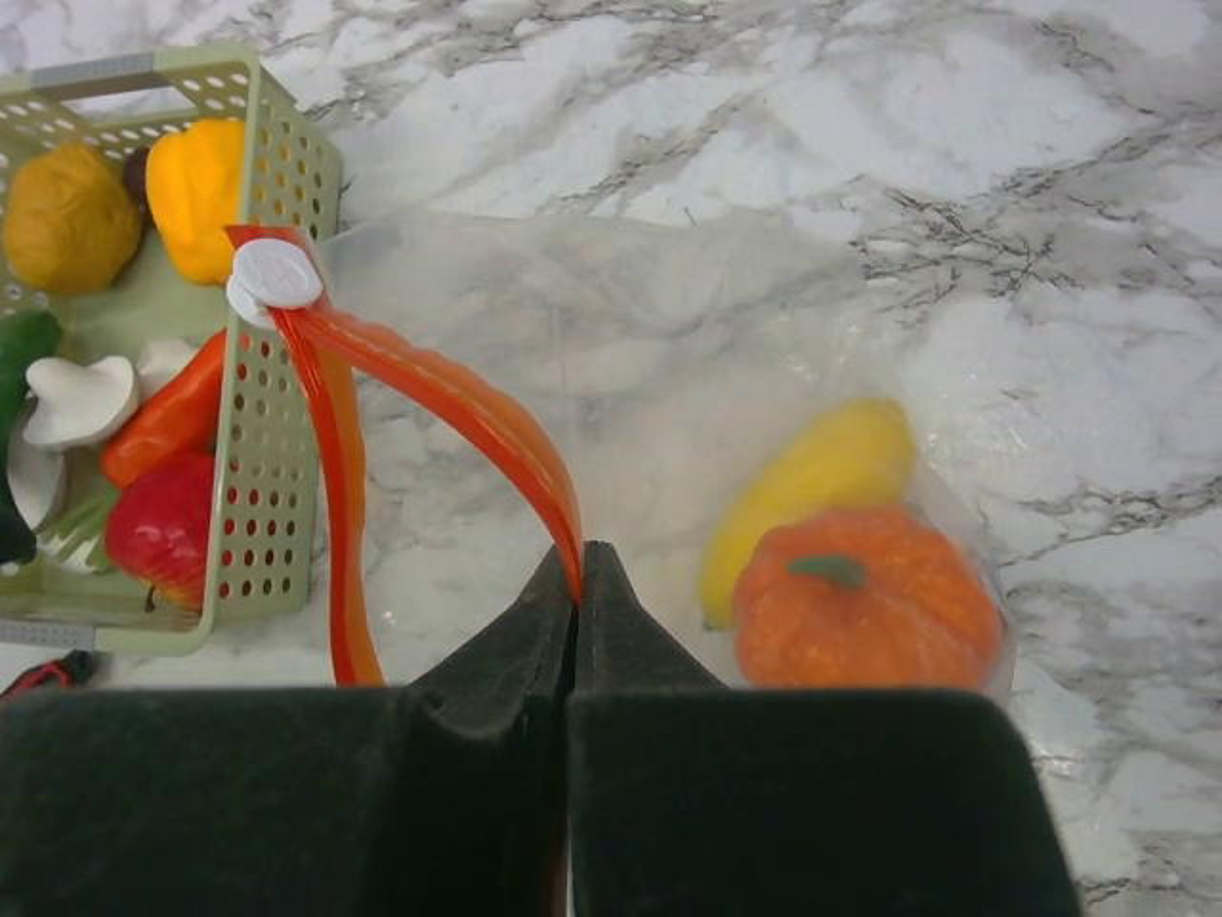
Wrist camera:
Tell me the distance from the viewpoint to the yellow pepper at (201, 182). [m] around 0.373 m
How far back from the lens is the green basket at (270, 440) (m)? around 0.373 m
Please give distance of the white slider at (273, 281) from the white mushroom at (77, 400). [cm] around 33.8 cm
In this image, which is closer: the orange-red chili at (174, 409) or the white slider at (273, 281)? the white slider
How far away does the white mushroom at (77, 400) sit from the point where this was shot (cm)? around 38.9 cm
